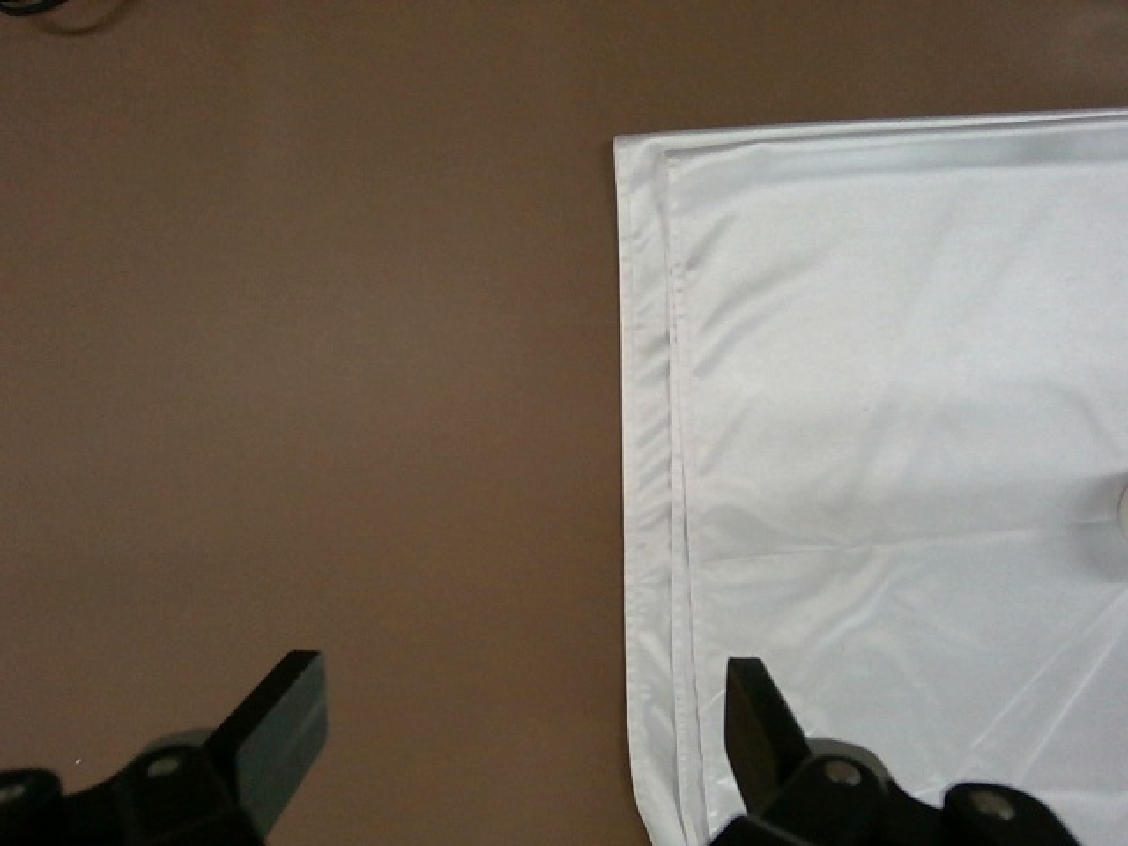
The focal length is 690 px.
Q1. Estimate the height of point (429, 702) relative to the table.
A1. It's 0.0 centimeters up.

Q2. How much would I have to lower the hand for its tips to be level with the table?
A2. The tips are 44.1 centimeters up.

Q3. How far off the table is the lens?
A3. The camera is at 60.0 centimeters.

